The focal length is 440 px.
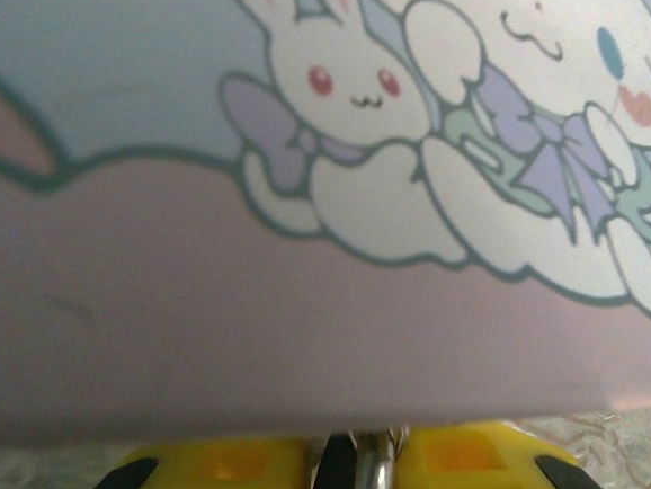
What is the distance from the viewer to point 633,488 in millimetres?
149

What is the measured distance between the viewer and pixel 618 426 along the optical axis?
155 mm

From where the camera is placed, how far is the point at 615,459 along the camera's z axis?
0.488ft

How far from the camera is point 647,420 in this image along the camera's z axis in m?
0.17

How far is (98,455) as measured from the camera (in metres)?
0.08

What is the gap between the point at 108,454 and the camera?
0.260ft

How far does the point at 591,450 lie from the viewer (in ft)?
0.47

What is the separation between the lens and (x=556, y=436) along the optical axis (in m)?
0.14

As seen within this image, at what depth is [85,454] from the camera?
7.8 centimetres
